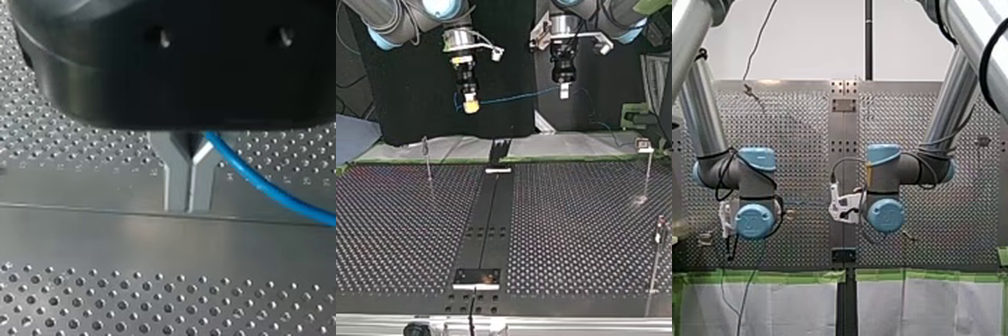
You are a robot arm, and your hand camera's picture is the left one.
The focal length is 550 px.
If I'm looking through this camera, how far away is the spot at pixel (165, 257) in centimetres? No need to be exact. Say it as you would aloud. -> Fifty-one centimetres
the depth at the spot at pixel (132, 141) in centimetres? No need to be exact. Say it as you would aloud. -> Sixty centimetres
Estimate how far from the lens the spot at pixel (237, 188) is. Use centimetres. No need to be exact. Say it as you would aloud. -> Fifty-seven centimetres
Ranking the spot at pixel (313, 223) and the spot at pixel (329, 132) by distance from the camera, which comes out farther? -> The spot at pixel (329, 132)
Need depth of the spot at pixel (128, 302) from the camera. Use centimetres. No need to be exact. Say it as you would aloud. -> Forty-eight centimetres
